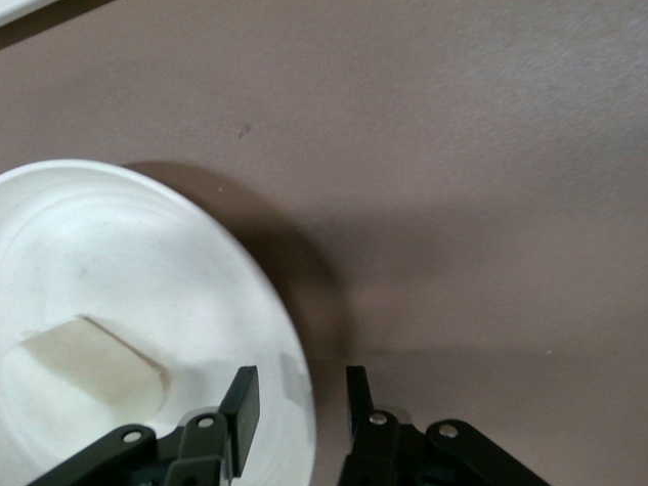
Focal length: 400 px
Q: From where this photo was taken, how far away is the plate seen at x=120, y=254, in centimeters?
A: 18.2 cm.
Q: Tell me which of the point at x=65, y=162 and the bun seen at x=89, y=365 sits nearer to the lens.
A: The point at x=65, y=162.
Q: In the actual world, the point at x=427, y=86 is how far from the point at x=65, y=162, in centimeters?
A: 14.3 cm.
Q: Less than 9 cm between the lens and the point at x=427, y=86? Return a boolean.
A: False
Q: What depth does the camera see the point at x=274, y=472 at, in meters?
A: 0.171 m.
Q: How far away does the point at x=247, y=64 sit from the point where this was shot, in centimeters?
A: 15.4 cm.
